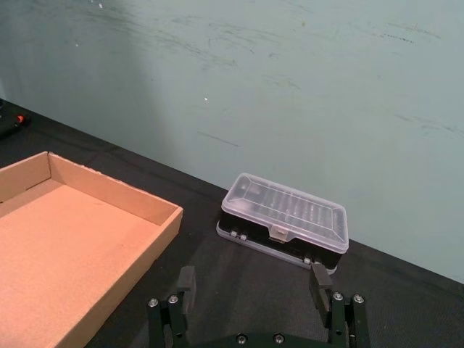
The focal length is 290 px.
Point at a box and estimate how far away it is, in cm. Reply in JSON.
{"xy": [286, 222], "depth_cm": 33.7}
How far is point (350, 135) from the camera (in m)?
0.601
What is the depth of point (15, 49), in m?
0.864
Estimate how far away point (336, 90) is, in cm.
57.5
